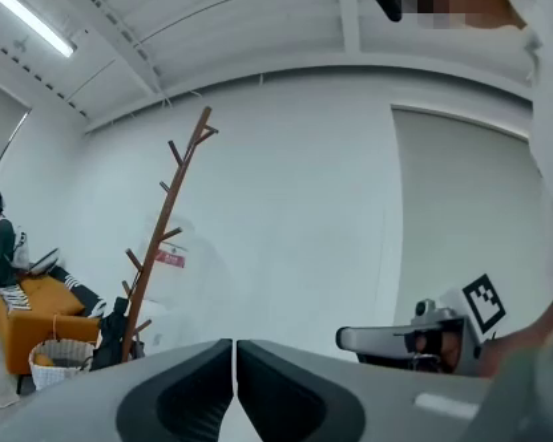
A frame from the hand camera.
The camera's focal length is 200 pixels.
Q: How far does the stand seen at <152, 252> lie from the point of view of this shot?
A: Seen from the camera, the stand seen at <152, 252> lies at a depth of 0.548 m.
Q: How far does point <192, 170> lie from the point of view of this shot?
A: Seen from the camera, point <192, 170> lies at a depth of 1.403 m.
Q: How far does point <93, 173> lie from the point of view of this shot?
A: Seen from the camera, point <93, 173> lies at a depth of 1.899 m.
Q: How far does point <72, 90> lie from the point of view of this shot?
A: Seen from the camera, point <72, 90> lies at a depth of 1.725 m.
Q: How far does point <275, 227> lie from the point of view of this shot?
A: Seen from the camera, point <275, 227> lies at a depth of 1.064 m.
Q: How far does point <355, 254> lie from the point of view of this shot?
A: Seen from the camera, point <355, 254> lies at a depth of 0.929 m.
